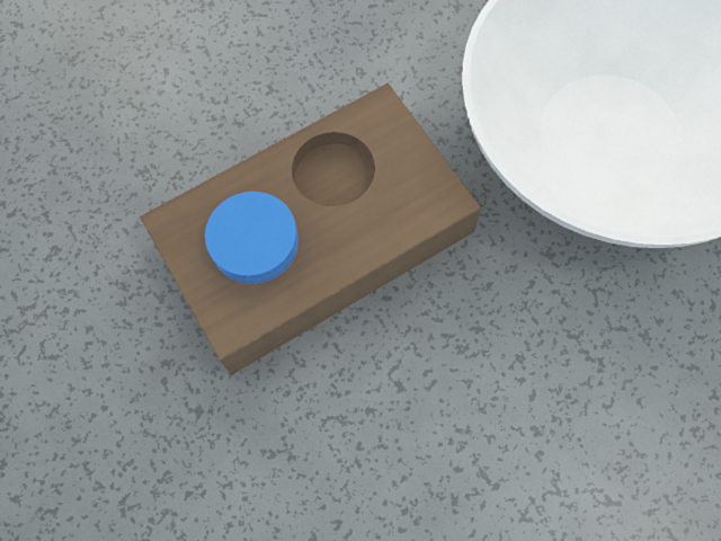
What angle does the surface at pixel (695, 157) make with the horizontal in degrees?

34

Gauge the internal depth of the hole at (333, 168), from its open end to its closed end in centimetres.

1.0

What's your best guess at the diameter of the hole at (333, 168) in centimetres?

3.4

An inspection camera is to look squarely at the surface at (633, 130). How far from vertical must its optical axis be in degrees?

0

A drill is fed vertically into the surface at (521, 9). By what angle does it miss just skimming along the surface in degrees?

33

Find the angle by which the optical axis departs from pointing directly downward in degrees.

21

